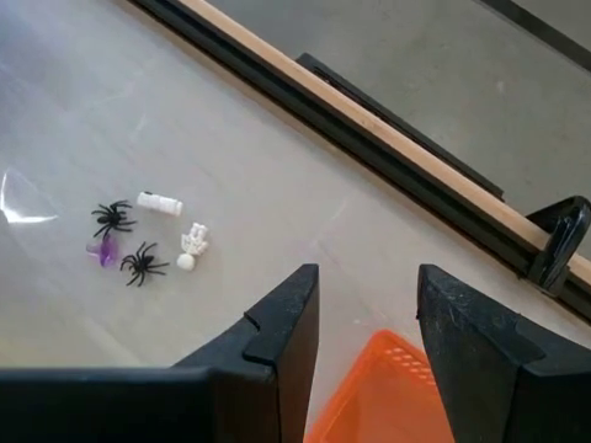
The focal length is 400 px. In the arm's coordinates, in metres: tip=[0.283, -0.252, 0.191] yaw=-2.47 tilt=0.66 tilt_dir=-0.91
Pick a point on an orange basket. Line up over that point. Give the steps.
Orange basket: at (384, 407)
Going straight down, the gripper lands at: (353, 322)
Gap right in the picture ≈ 0.021 m
Gap up in the picture ≈ -0.059 m
Picture right, in the arm's axes = (cos(yaw), sin(yaw)) = (cos(-2.47), sin(-2.47)) = (-0.783, -0.622)
Picture up, in the arm's axes = (-sin(yaw), cos(yaw)) = (0.622, -0.783)
Move = gap right * picture right + gap up * picture up = 0.021 * (-0.783, -0.622) + (-0.059) * (0.622, -0.783) = (-0.053, 0.033) m
Goal = tip + move = (0.283, -0.252) + (-0.053, 0.033) = (0.230, -0.219) m
Length of the move = sqrt((-0.053)^2 + 0.033^2) = 0.062 m
Lined up already (within 0.02 m)? 0.062 >= 0.02, so no
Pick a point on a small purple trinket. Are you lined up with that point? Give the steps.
Small purple trinket: at (102, 250)
Going straight down, the gripper lands at: (353, 322)
Gap right in the picture ≈ -0.186 m
Gap up in the picture ≈ 0.050 m
Picture right, in the arm's axes = (cos(yaw), sin(yaw)) = (cos(-2.47), sin(-2.47)) = (-0.783, -0.622)
Picture up, in the arm's axes = (-sin(yaw), cos(yaw)) = (0.622, -0.783)
Move = gap right * picture right + gap up * picture up = -0.186 * (-0.783, -0.622) + 0.050 * (0.622, -0.783) = (0.177, 0.077) m
Goal = tip + move = (0.283, -0.252) + (0.177, 0.077) = (0.460, -0.175) m
Length of the move = sqrt(0.177^2 + 0.077^2) = 0.193 m
Lined up (within 0.02 m)? 0.193 >= 0.02, so no
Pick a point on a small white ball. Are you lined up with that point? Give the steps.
Small white ball: at (185, 262)
Going straight down, the gripper lands at: (353, 322)
Gap right in the picture ≈ -0.124 m
Gap up in the picture ≈ 0.041 m
Picture right, in the arm's axes = (cos(yaw), sin(yaw)) = (cos(-2.47), sin(-2.47)) = (-0.783, -0.622)
Picture up, in the arm's axes = (-sin(yaw), cos(yaw)) = (0.622, -0.783)
Move = gap right * picture right + gap up * picture up = -0.124 * (-0.783, -0.622) + 0.041 * (0.622, -0.783) = (0.123, 0.045) m
Goal = tip + move = (0.283, -0.252) + (0.123, 0.045) = (0.406, -0.207) m
Length of the move = sqrt(0.123^2 + 0.045^2) = 0.131 m
Lined up (within 0.02 m)? 0.131 >= 0.02, so no
